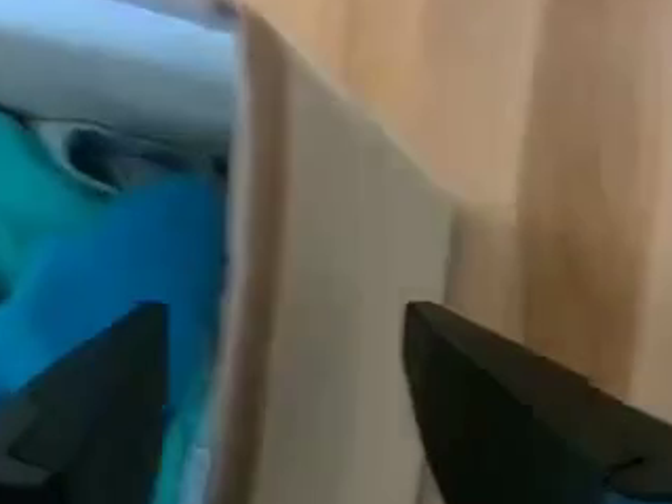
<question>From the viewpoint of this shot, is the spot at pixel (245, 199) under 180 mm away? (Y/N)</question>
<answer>Y</answer>
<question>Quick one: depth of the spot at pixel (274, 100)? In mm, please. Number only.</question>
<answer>80</answer>
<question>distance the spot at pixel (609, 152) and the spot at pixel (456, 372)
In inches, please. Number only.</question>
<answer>7.9</answer>
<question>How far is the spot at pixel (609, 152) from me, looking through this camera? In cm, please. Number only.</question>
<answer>26.5</answer>
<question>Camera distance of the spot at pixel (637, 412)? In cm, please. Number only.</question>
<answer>7.4</answer>
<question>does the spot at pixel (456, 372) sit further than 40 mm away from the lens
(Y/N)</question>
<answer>Y</answer>
